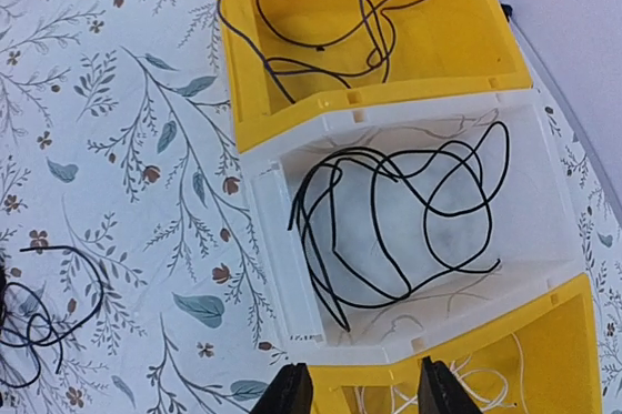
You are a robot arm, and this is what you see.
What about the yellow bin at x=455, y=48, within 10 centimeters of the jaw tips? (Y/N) N
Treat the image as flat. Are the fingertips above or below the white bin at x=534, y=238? below
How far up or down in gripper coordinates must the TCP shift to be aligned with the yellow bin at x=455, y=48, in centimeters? up by 6.7 centimeters
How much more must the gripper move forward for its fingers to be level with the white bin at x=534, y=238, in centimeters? 12.8 centimeters
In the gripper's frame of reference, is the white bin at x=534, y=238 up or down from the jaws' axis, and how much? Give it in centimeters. down by 4.1 centimeters
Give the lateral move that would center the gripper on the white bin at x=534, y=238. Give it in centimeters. right by 11.5 centimeters
